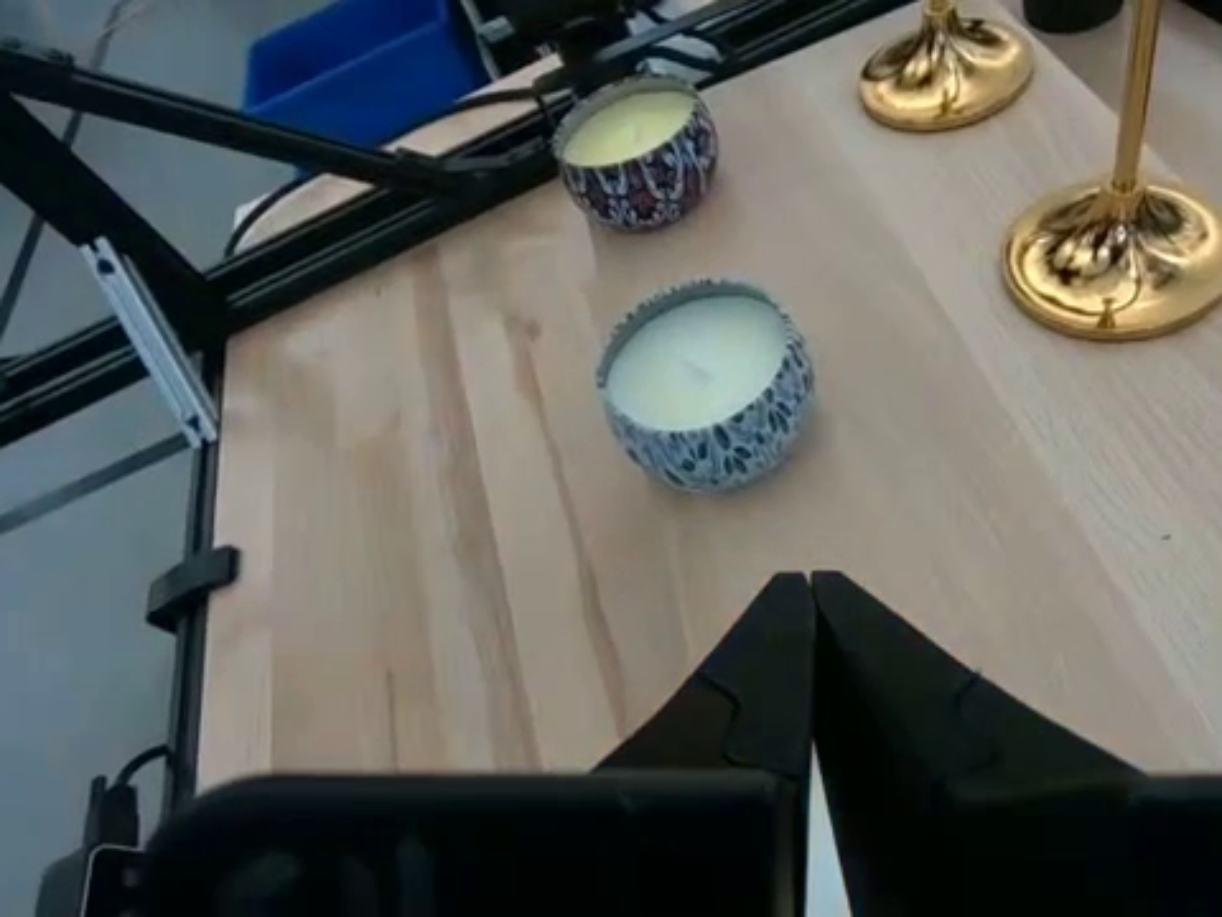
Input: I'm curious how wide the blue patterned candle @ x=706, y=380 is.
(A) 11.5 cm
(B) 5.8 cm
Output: (B) 5.8 cm
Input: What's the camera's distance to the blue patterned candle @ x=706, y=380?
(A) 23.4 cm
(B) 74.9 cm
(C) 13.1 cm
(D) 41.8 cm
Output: (A) 23.4 cm
